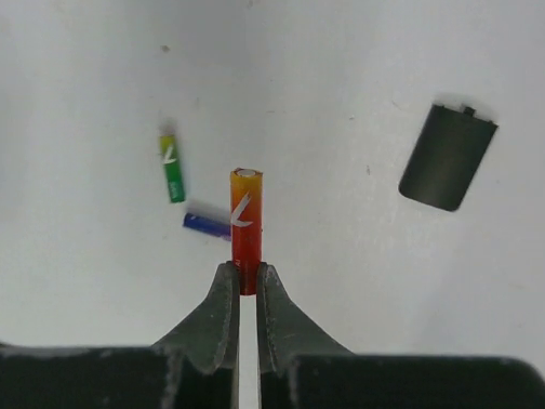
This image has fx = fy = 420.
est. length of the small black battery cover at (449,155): 0.060m.
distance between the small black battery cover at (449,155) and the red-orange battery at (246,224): 0.165m.
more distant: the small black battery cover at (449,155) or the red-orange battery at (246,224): The small black battery cover.
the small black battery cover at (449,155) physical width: 0.038m.
